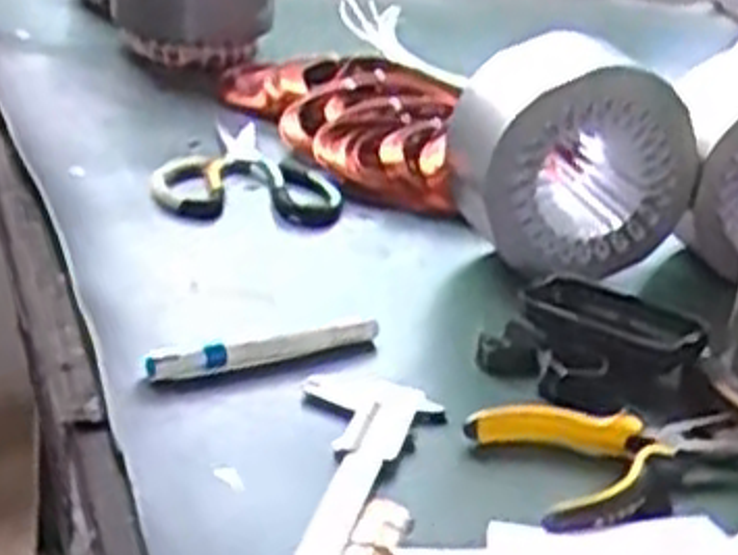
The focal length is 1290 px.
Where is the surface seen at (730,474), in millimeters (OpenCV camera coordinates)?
(190, 104, 672)

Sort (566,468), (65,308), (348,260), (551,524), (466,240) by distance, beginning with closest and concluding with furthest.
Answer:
(551,524) → (566,468) → (65,308) → (348,260) → (466,240)

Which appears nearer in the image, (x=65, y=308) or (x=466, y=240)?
(x=65, y=308)

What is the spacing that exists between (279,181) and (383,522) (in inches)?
16.96

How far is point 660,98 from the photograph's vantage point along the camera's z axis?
839 mm

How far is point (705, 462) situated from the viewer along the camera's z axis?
668mm

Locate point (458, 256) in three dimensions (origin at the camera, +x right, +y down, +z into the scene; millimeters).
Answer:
(64, -15, 921)

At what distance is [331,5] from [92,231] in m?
0.70

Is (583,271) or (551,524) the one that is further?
(583,271)

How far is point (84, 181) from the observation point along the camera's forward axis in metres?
0.87

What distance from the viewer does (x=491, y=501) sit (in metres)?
0.64

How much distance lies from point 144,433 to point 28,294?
7.25 inches

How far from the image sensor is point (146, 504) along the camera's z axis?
1.872ft

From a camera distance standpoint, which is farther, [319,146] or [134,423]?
[319,146]

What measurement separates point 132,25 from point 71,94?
0.561ft

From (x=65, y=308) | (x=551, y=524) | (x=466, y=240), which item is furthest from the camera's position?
(x=466, y=240)

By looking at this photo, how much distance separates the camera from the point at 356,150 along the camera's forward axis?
100.8 centimetres

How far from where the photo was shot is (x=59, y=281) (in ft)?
2.53

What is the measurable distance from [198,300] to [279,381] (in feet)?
0.29

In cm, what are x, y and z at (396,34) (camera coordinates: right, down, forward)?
(3.0, -27.3, 144.2)

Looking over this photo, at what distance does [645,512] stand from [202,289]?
0.30 meters

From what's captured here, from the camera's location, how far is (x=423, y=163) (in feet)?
3.25

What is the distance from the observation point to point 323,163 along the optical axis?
39.19 inches
